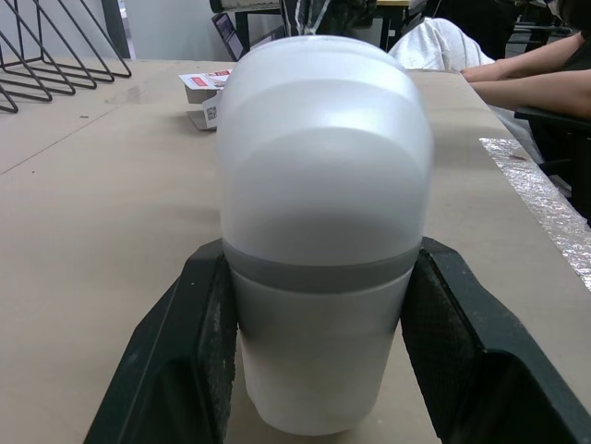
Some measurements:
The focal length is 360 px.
Operator: Compute the depth of the rounded lid near (323, 121) in camera coordinates.
(1) 59mm
(2) 35mm
Robot: 1
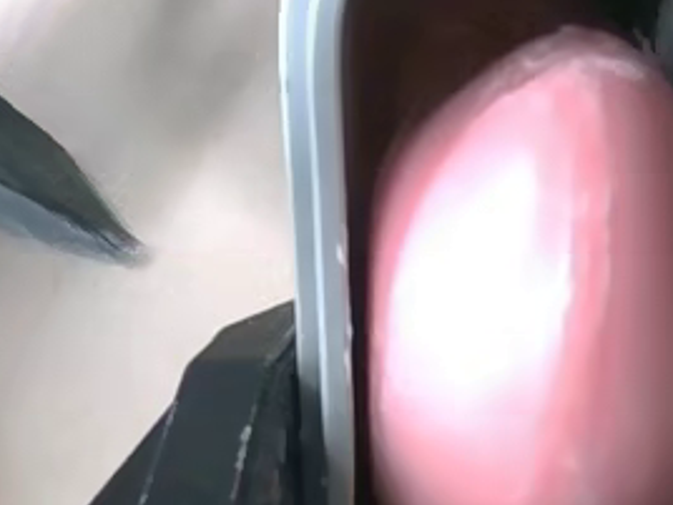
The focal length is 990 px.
Operator: Compute the depth of the surface at (601, 337) in camera coordinates.
(1) 54mm
(2) 33mm
Robot: 1
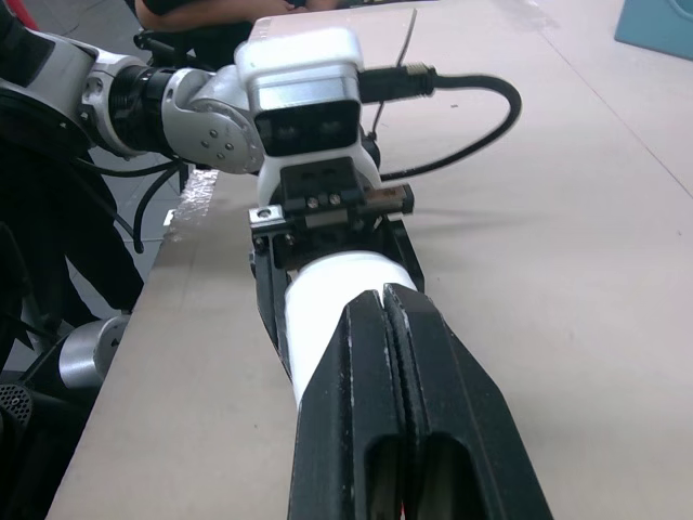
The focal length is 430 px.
Operator: Compute the depth of the surface at (373, 223) in camera coordinates.
(1) 195mm
(2) 380mm
Robot: 1
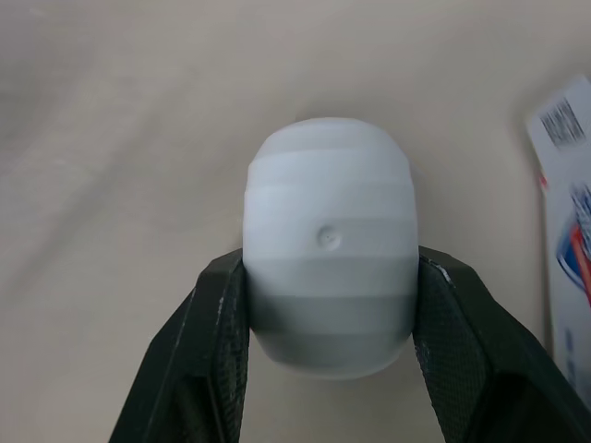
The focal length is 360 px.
Operator: Compute the depth of the lid near (328, 232) in camera coordinates.
(1) 53mm
(2) 79mm
(3) 119mm
Robot: 2
